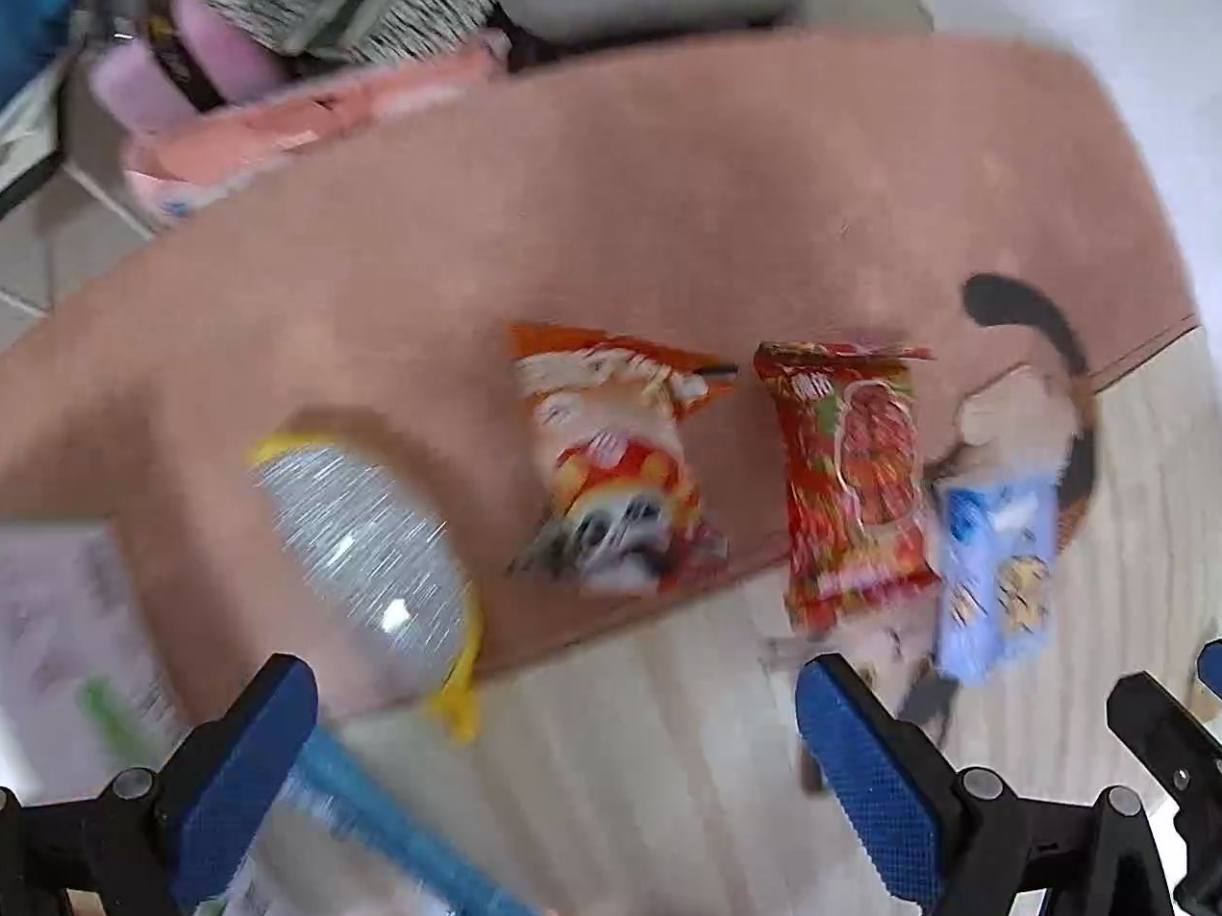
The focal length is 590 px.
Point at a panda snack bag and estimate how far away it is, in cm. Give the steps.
Location: (605, 399)
Opposite edges: (608, 593), (625, 337)
Size in pixels = √((625 - 608)² + (593 - 337)²) = 257 px
Real size ≈ 9.1 cm
Distance from the camera = focal length · real size / size in pixels = 590 · 9.1 / 257 = 20.9 cm
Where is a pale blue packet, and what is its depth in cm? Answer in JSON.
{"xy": [1000, 520], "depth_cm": 19.9}
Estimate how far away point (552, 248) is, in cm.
21.7
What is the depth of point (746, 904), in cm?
23.1
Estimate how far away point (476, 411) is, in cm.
21.8
